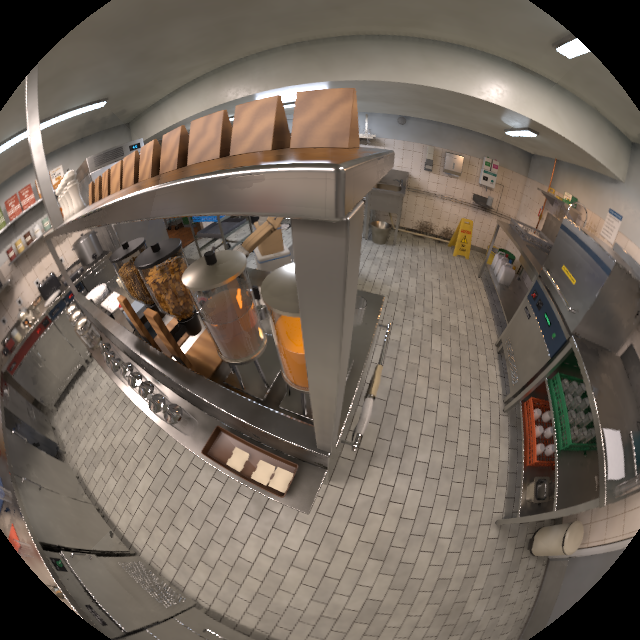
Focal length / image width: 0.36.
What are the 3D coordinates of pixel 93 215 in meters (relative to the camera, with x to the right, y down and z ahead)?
(-0.257, -0.118, 0.150)

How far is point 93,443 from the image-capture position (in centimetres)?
112.0

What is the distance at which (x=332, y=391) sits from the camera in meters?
0.20

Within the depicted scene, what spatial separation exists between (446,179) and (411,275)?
184.3cm

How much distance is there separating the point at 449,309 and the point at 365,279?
3.374 ft

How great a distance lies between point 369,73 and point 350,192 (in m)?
1.85

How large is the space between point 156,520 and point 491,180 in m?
5.28

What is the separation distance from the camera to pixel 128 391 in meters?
0.64

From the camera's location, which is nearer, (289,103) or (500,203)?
(289,103)

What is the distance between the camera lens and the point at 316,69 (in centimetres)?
95.6

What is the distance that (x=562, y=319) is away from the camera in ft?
2.90

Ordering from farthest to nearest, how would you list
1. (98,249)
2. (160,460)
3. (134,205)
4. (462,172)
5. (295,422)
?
(462,172) > (98,249) > (160,460) > (295,422) > (134,205)

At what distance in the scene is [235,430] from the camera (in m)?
0.58

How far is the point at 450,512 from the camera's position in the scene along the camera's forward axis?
925 millimetres

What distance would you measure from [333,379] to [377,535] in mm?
1444

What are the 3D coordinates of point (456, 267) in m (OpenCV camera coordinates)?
(1.977, -0.760, 2.872)

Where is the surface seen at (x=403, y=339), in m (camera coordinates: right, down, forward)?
(0.751, 0.175, 1.972)

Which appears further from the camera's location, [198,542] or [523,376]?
[523,376]

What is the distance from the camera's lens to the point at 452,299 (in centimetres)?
236.2

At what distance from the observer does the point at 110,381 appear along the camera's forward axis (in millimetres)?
1604

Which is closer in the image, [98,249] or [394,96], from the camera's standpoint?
[394,96]

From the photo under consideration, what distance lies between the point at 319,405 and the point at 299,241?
0.610 ft

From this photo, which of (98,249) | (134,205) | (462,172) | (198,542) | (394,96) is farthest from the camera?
(462,172)
